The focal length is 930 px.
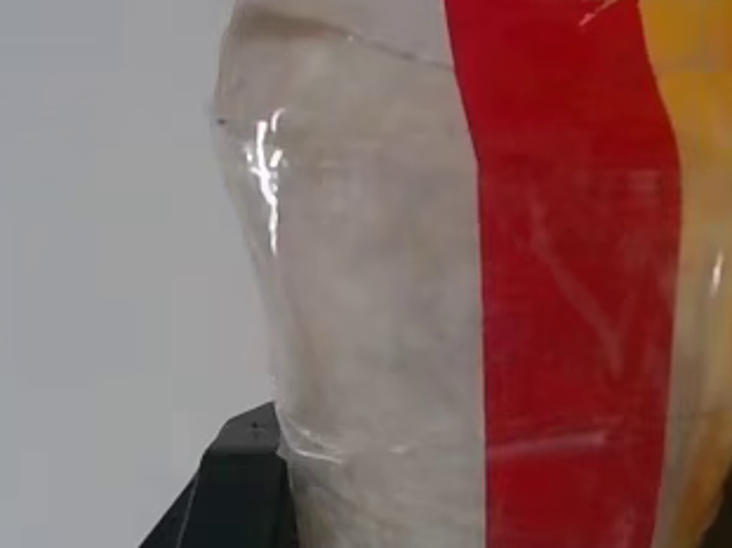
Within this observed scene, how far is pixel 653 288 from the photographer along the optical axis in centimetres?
6.1

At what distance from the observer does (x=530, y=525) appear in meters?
0.069

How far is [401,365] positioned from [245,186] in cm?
1.7

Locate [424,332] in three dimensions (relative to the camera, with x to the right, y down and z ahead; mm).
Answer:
(4, 4, 64)

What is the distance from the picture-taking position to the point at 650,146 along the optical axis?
60 mm

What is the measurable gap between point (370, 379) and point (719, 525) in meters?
0.030

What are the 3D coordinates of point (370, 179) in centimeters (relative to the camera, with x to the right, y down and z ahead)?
(0.0, -0.6, 6.2)

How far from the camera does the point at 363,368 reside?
0.219 feet

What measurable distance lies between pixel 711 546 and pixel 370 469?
0.028m

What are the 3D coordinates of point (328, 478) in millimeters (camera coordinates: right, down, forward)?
(-3, 16, 72)

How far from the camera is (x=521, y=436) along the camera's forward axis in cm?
6.6

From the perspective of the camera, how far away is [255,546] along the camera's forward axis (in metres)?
0.068

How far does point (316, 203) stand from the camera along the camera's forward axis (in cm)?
6.4

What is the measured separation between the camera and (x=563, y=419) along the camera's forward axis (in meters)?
0.065

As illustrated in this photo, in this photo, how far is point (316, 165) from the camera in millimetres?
64
